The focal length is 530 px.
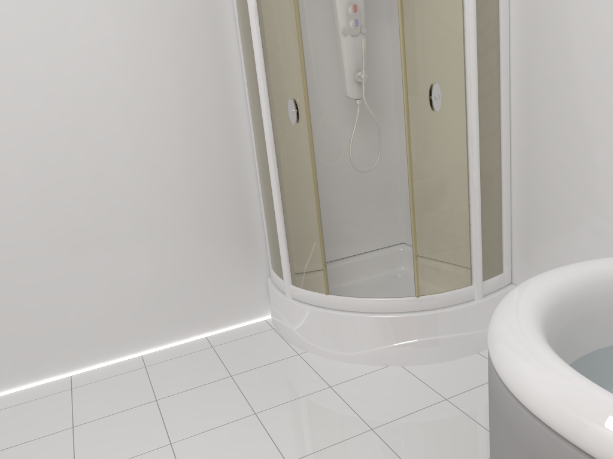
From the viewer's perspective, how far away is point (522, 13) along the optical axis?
2.08 m

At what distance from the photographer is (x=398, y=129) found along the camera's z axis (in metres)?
3.00

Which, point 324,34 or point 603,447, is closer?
point 603,447

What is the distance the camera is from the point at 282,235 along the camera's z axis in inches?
97.5

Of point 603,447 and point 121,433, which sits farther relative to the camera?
point 121,433

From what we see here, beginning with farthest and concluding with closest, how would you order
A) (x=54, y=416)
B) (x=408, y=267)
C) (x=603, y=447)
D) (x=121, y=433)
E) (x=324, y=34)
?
(x=408, y=267) → (x=324, y=34) → (x=54, y=416) → (x=121, y=433) → (x=603, y=447)

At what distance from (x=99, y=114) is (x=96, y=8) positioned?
0.45m

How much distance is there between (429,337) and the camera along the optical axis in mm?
2273

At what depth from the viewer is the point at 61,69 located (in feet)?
7.53

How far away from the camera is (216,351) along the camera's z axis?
2.63 metres

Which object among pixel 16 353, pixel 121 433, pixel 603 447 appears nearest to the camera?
pixel 603 447

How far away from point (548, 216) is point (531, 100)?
48 centimetres

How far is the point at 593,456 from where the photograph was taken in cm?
88

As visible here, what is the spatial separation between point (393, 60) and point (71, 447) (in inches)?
94.3

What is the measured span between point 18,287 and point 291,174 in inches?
52.5

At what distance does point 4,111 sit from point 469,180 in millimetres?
1965

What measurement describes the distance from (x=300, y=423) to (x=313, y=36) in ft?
6.10

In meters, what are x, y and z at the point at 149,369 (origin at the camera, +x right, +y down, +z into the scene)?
(-0.75, 0.67, 2.53)

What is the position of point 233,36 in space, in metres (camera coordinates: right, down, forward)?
(-0.35, -0.94, 2.57)

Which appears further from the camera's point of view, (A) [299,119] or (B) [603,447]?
(A) [299,119]

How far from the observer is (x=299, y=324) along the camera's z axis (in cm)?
253

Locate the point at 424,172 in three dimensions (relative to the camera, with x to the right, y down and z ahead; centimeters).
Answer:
(47, -23, 211)

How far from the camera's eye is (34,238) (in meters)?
2.38
